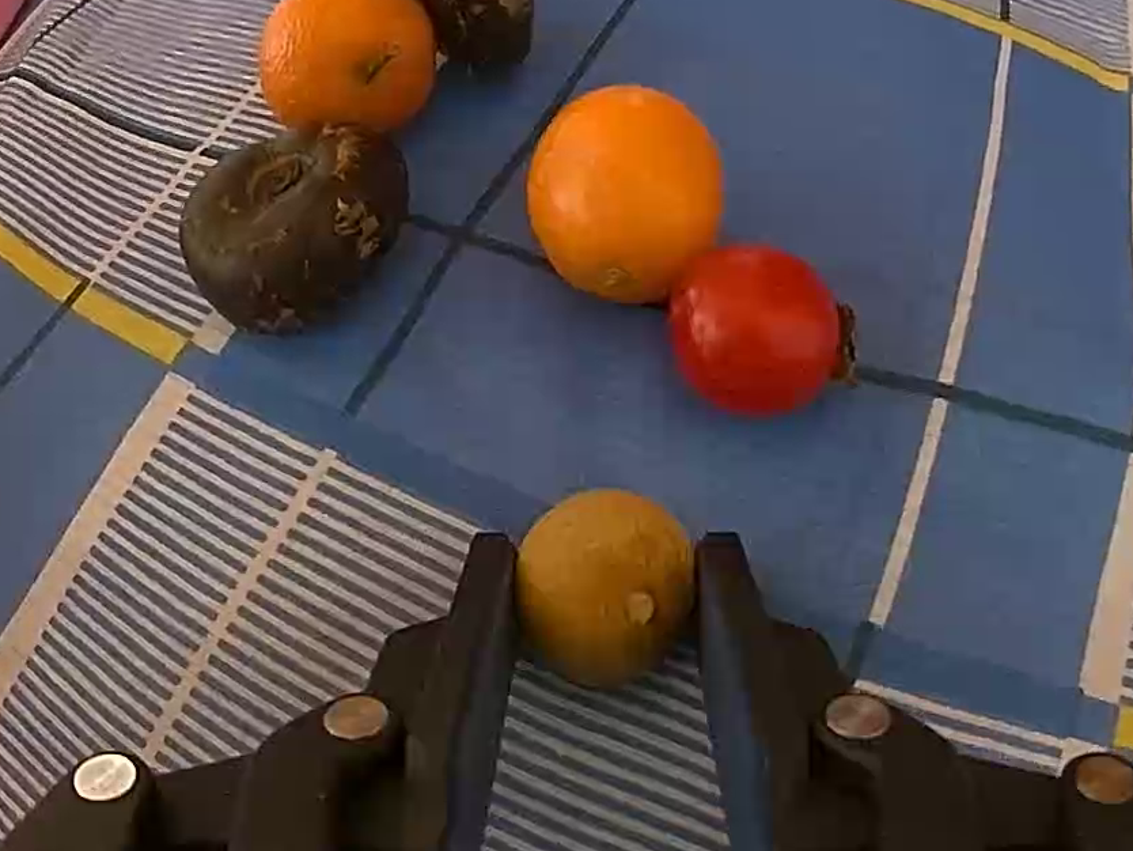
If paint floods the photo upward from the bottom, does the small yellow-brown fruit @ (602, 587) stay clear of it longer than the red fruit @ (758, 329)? No.
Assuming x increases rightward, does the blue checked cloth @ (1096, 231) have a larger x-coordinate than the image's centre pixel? Yes.
